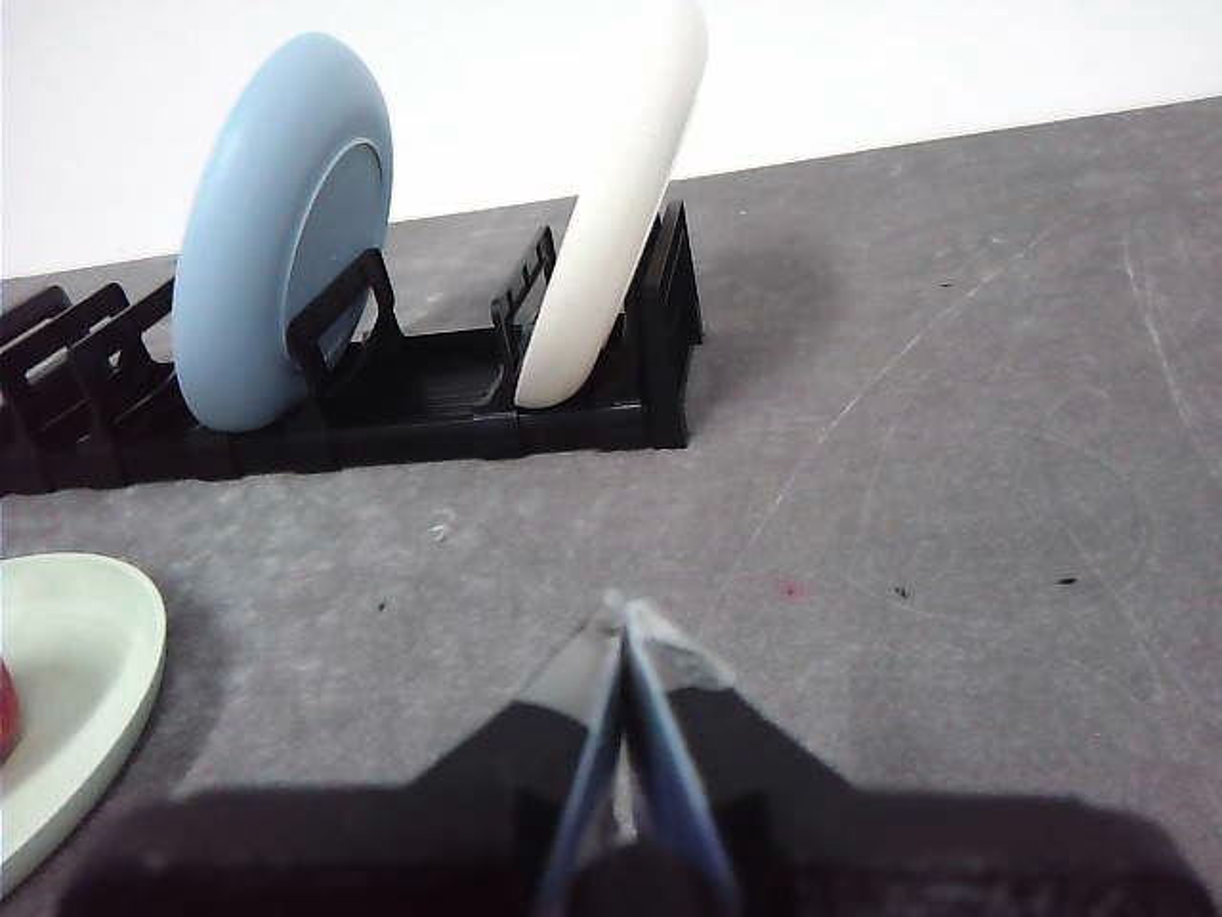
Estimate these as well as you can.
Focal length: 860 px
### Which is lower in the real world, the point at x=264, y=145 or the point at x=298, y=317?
the point at x=298, y=317

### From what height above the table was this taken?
about 8.5 in

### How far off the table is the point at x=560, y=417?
about 0.8 in

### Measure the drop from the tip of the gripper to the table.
about 4.8 in

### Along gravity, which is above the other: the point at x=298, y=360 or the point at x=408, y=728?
the point at x=298, y=360

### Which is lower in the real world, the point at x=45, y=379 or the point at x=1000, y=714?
the point at x=1000, y=714

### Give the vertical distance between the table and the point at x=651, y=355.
about 1.8 in

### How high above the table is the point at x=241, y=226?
about 5.4 in

